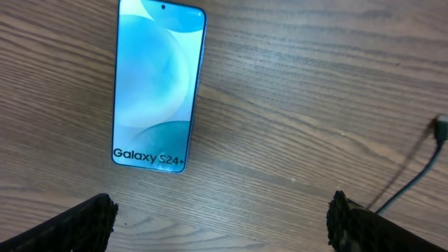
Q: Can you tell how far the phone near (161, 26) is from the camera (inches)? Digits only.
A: 7.6
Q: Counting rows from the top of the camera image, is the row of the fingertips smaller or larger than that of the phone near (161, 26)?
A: larger
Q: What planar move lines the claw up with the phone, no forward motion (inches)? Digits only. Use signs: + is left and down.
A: [2.1, -2.5]
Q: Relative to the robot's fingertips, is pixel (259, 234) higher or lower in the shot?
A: lower
